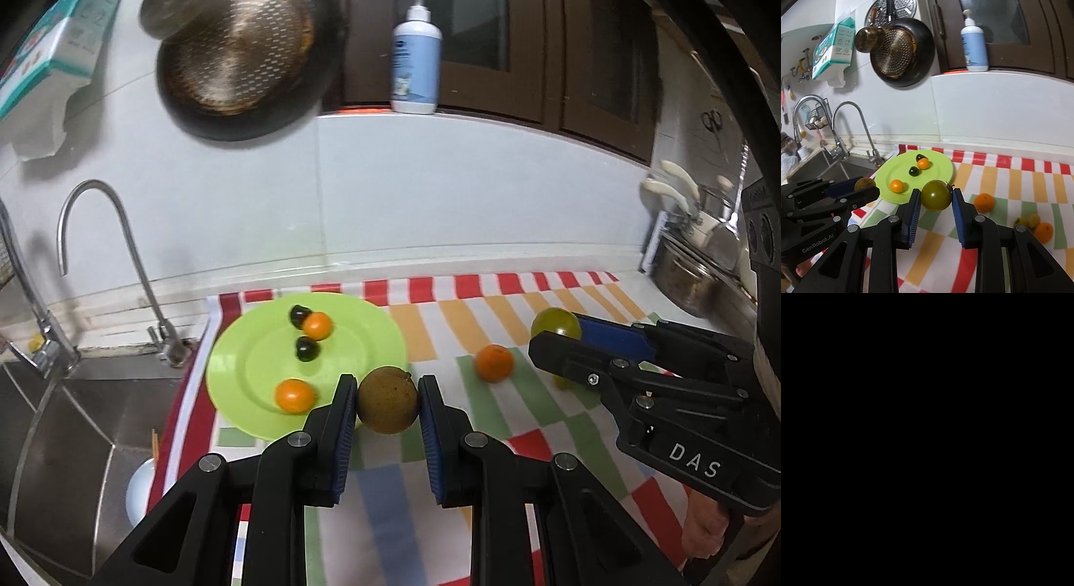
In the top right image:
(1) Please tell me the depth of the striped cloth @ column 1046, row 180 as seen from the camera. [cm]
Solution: 25.4 cm, roughly.
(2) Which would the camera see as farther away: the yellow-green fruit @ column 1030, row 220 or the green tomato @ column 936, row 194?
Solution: I think the yellow-green fruit.
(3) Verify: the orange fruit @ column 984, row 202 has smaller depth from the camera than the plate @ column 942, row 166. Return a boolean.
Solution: true
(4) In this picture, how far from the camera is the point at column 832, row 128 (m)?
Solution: 0.317 m, roughly.
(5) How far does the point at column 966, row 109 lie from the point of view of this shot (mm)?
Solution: I'd estimate 364 mm.
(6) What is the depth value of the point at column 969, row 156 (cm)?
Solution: It's about 40.0 cm away.
